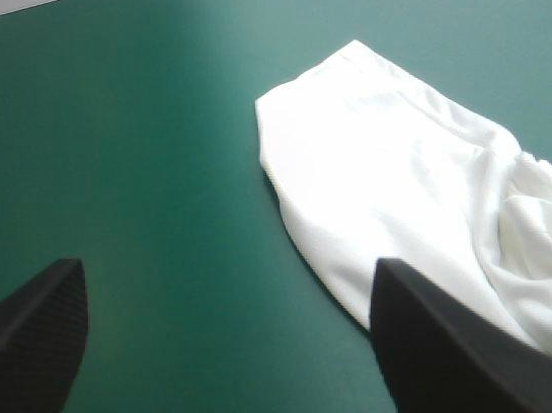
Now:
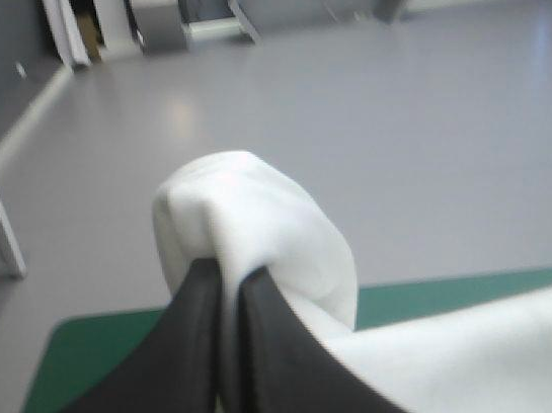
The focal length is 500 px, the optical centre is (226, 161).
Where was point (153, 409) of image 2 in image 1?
on the gripper
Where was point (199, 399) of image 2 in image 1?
on the gripper
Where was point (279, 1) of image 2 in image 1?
out of view
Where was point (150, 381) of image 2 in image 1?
on the gripper
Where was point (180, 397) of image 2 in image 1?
on the gripper
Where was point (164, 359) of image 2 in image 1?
on the gripper
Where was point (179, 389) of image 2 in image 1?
on the gripper
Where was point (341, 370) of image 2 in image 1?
on the gripper
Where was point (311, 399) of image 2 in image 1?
on the gripper
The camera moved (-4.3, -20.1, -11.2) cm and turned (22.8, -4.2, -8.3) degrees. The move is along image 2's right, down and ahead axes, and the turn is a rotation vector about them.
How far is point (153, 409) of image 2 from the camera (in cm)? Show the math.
In image 1: it moves with the camera, so can't triangulate
Estimated depth ≈ 6.2 cm
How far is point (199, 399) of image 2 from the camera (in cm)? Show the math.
In image 1: it moves with the camera, so can't triangulate
Estimated depth ≈ 6.7 cm
